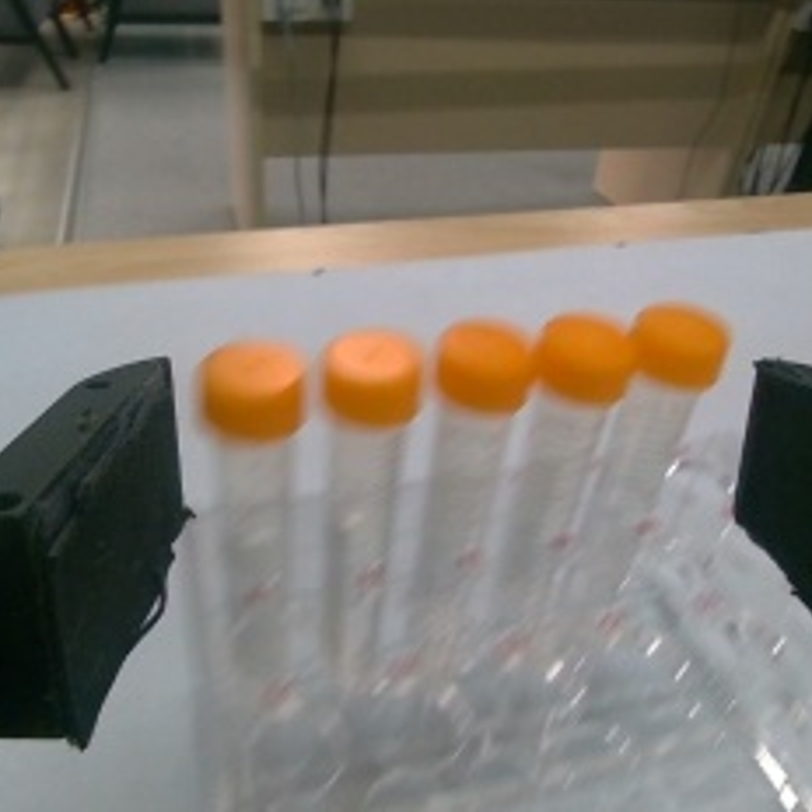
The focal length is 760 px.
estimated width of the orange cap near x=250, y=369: 2 centimeters.
